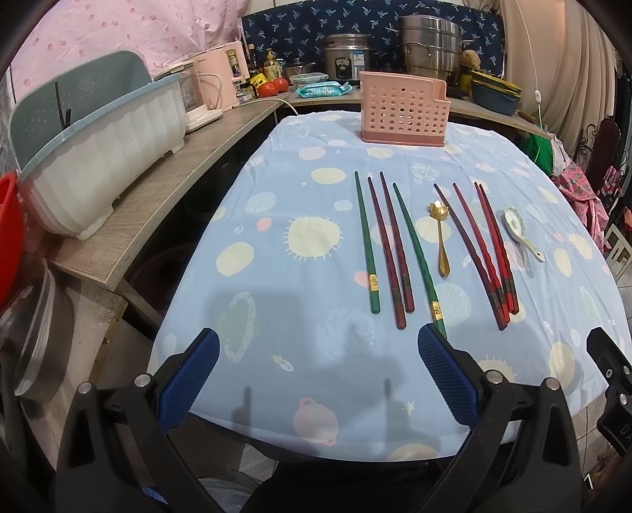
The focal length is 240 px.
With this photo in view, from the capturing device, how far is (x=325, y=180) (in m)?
0.354

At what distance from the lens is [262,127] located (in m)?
0.643

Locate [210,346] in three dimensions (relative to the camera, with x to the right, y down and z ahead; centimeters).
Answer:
(-4.9, 4.2, 9.9)

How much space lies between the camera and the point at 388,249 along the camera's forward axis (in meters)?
0.253

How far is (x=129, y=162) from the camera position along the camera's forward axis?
310 millimetres

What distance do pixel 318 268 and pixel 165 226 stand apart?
2.071 feet

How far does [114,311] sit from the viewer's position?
26.3 cm

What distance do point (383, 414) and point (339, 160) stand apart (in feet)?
1.229

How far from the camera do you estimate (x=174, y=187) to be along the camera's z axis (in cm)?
31.9

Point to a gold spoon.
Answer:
(441,241)

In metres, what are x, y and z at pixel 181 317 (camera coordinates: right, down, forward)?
(-0.144, 0.066, 0.223)

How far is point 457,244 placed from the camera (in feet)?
0.822

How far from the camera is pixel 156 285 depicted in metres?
0.521

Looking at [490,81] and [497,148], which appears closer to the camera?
[497,148]

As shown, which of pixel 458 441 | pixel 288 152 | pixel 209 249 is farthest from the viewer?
pixel 288 152

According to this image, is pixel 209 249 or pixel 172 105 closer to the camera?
pixel 209 249

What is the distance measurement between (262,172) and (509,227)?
1.294 feet

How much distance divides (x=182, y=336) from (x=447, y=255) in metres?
0.294
